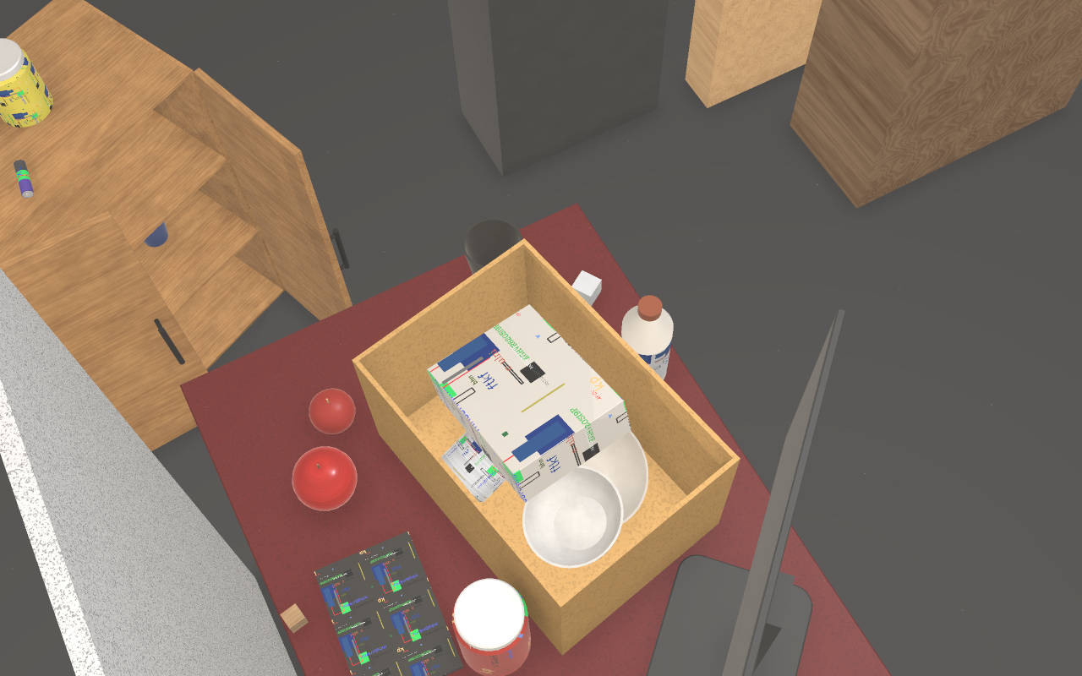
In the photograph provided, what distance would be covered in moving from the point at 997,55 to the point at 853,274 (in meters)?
0.54

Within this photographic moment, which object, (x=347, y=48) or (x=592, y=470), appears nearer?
(x=592, y=470)

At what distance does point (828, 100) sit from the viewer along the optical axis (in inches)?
101.69

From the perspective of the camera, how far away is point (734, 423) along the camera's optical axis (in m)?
2.44

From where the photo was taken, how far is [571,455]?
1.33 m

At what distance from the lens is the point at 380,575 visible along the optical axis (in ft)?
4.83

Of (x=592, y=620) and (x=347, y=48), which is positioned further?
(x=347, y=48)

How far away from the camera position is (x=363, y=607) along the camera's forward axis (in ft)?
4.77

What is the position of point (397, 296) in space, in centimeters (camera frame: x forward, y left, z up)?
(167.2, 20.3, 5.9)

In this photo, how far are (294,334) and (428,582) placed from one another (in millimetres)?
412

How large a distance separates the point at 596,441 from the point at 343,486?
344 mm

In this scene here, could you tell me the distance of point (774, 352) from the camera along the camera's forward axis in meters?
2.52

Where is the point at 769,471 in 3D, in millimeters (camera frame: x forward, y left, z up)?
(2392, -463, -271)

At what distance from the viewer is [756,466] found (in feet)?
7.87

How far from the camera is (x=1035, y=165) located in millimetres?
2729

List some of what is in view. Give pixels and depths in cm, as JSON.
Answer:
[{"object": "jar", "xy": [492, 627], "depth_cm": 130.9}, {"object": "block", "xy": [294, 618], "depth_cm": 143.8}]

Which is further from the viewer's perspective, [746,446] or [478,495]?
[746,446]

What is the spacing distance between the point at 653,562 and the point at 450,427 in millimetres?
341
